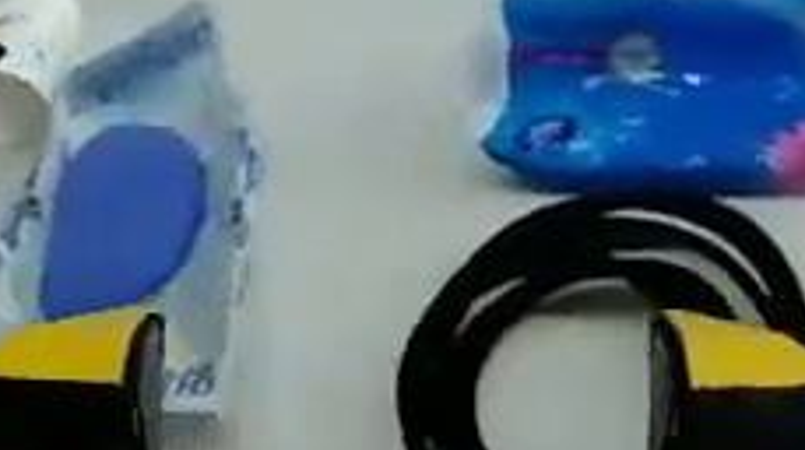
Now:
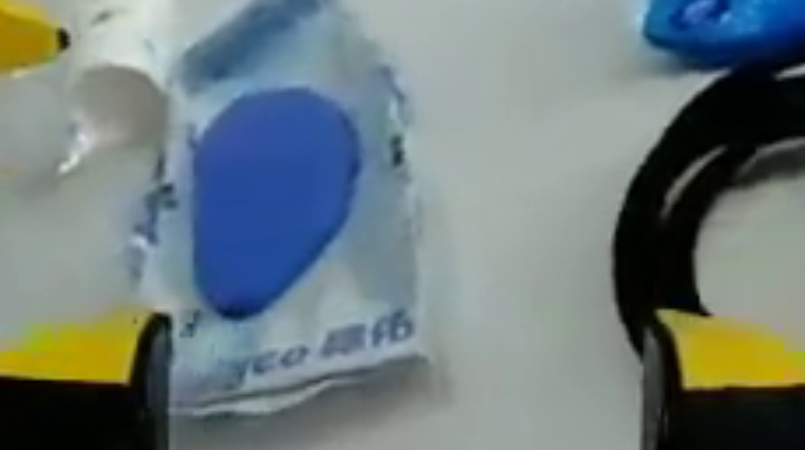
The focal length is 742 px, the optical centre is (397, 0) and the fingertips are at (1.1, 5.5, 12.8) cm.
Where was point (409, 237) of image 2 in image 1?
[230, 297]
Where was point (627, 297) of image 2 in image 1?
[407, 400]
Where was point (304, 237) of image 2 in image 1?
[141, 276]
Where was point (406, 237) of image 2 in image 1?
[227, 297]
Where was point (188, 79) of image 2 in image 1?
[72, 95]
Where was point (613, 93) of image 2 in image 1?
[446, 197]
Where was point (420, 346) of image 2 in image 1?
[216, 402]
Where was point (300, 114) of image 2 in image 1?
[162, 154]
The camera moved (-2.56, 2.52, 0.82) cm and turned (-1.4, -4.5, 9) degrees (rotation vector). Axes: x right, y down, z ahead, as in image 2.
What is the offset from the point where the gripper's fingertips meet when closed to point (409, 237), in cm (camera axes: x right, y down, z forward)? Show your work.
In image 1: (230, 297)
Lens distortion: too large to triangulate
Depth by eye ~ 22.4 cm
Right of the camera ~ 0.4 cm
Down from the camera ~ 7.4 cm
Offset = (right, down, depth) - fingertips = (0.4, 7.4, 22.4) - (1.1, 5.5, 12.8) = (-0.7, 1.9, 9.6) cm
Between the fingers? no
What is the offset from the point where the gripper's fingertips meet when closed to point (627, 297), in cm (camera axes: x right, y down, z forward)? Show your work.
In image 1: (407, 400)
Lens distortion: too large to triangulate
Depth by eye ~ 17.7 cm
Right of the camera ~ 6.0 cm
Down from the camera ~ 7.8 cm
Offset = (right, down, depth) - fingertips = (6.0, 7.8, 17.7) - (1.1, 5.5, 12.8) = (4.9, 2.3, 4.9) cm
Between the fingers? no
